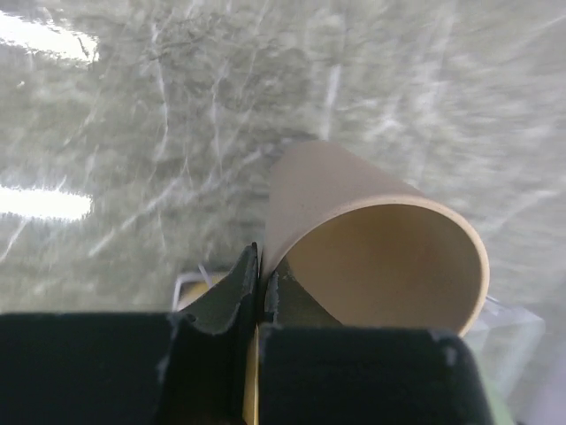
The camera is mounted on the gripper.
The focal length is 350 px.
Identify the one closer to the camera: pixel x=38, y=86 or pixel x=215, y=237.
pixel x=38, y=86

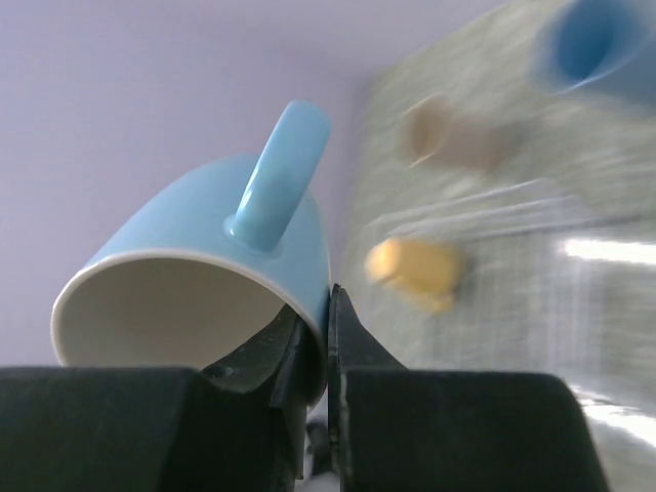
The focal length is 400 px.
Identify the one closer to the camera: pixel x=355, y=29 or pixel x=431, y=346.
pixel x=431, y=346

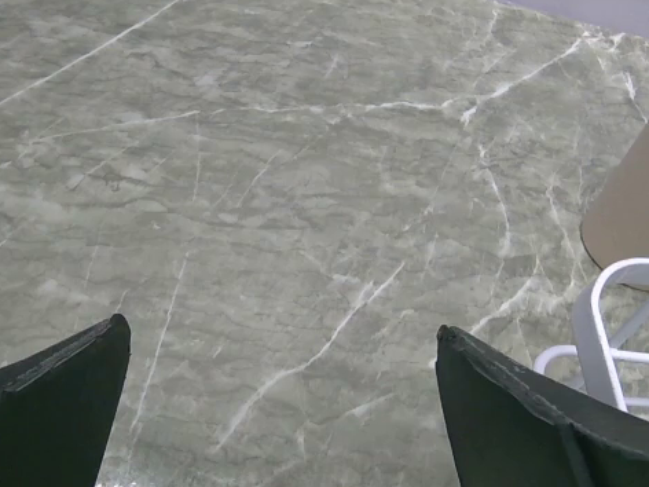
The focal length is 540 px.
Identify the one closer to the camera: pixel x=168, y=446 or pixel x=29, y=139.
pixel x=168, y=446

